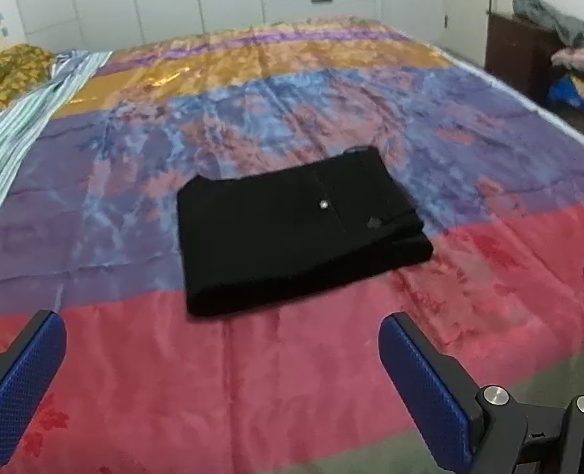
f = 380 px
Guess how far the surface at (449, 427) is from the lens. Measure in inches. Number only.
3.0
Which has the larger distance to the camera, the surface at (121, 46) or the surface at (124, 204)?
surface at (121, 46)
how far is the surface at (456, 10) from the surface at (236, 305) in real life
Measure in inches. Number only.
130.5
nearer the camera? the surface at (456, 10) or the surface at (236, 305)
surface at (236, 305)
